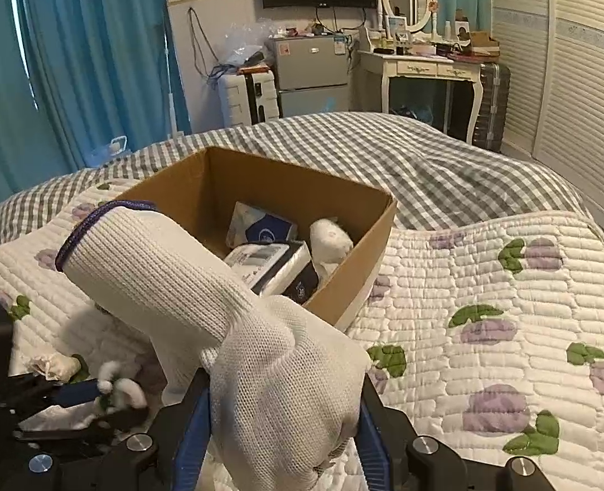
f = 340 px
What margin of depth does the spot at pixel (401, 238) have over the brown cardboard box located at (371, 249)?
=> 0.141 m
camera to the white knit glove located at (250, 360) distance pls
=> 0.095 m
How far away does the spot at pixel (189, 206) sit from the point where this was shot?
=> 0.375 m
Check whether the distance from the camera to the spot at pixel (163, 227) exceeds 0.16 m. Reply YES or NO.
=> NO
Which one is closer up, the spot at pixel (130, 230) or the spot at pixel (342, 209)?
=> the spot at pixel (130, 230)
What depth would a depth sensor at the camera report for the spot at pixel (95, 180)?
=> 0.524 m
Guess how far the spot at pixel (131, 308) is from the lens.
=> 0.100 m
Say how far the white knit glove located at (250, 360) is from the spot at pixel (401, 238).
=> 0.336 m
